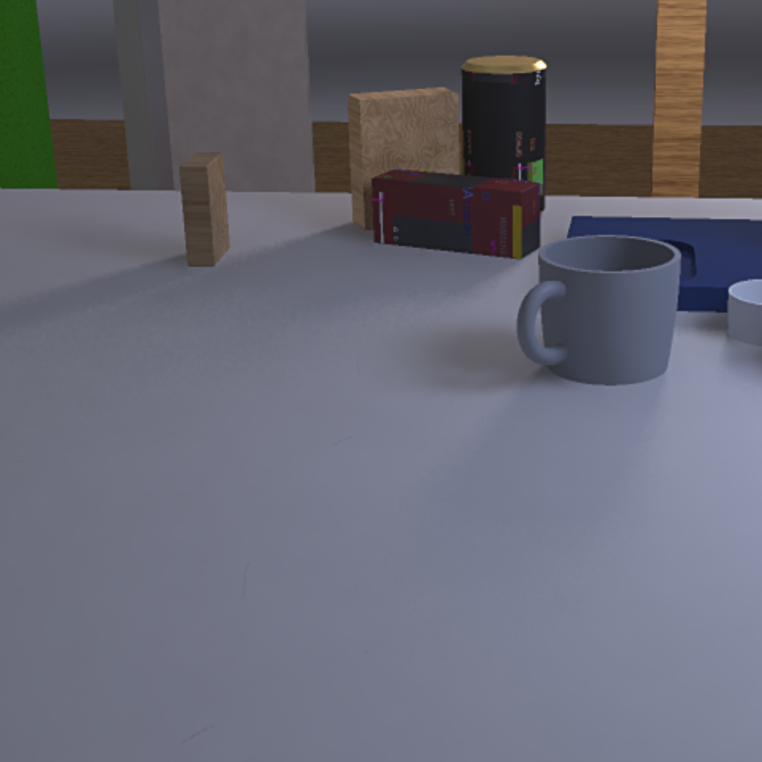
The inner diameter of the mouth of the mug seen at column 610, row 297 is 7.2 cm.
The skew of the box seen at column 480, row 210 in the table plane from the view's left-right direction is 29°.
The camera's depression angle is 20°.
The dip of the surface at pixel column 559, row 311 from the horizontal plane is 86°.
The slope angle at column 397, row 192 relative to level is 90°.
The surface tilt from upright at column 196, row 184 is 0°.
